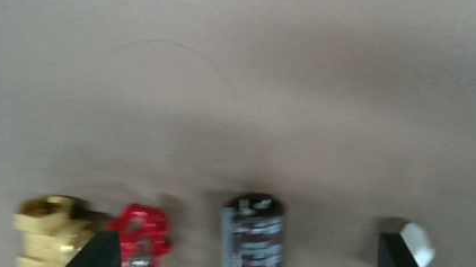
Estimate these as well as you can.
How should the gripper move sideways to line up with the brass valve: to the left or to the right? left
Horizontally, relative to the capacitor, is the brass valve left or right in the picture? left
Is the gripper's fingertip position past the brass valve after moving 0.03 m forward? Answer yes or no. no
